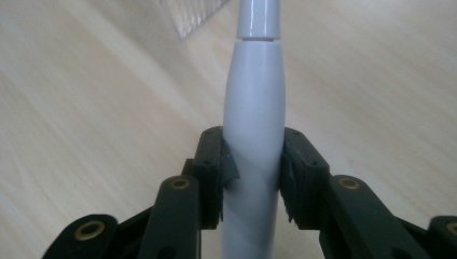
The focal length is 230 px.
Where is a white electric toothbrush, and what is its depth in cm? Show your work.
Position in the image: (254, 109)
Edge pixels: (223, 128), (282, 130)
Apparent size = √((282 - 223)² + (130 - 128)²) = 59 px
Real size ≈ 2.2 cm
Distance from the camera = focal length × real size / apparent size = 230 × 2.2 / 59 = 8.6 cm
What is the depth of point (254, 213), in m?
0.090
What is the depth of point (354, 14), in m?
0.196
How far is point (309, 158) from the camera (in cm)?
7.8
